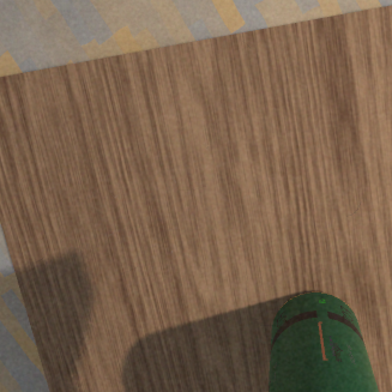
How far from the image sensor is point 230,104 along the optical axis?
0.306m

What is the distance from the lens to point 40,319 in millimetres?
353

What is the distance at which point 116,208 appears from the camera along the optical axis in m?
0.330

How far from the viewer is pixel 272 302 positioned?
326mm

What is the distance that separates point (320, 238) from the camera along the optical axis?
313 millimetres

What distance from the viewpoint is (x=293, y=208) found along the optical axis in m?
0.312

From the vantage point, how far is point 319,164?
1.000 feet

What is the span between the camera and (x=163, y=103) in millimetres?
312
